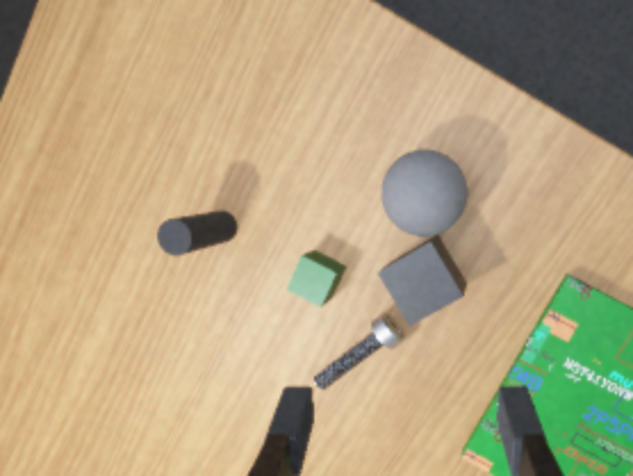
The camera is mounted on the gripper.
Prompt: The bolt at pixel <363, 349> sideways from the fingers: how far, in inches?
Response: 1.4 inches to the left

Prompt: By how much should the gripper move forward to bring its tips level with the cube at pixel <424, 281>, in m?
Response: about 0.258 metres

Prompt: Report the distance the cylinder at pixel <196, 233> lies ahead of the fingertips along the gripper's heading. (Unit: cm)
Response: about 27.3 centimetres

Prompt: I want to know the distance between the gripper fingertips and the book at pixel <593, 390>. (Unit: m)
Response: about 0.334 metres

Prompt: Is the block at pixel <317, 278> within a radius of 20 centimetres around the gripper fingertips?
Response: no

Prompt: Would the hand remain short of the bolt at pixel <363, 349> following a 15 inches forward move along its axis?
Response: no

